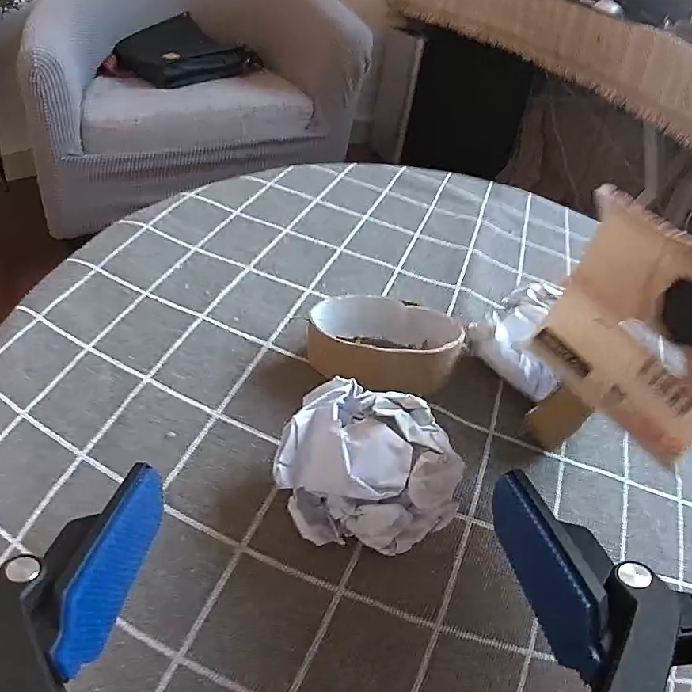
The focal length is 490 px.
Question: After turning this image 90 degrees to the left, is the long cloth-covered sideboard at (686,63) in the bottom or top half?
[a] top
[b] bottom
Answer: [a] top

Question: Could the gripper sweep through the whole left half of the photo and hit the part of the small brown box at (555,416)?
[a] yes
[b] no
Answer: [b] no

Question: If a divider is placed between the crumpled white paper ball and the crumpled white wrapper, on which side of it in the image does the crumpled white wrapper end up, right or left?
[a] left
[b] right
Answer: [b] right

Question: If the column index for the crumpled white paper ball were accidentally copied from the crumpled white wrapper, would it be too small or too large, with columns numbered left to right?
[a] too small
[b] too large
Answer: [b] too large

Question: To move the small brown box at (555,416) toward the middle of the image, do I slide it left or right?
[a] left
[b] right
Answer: [a] left

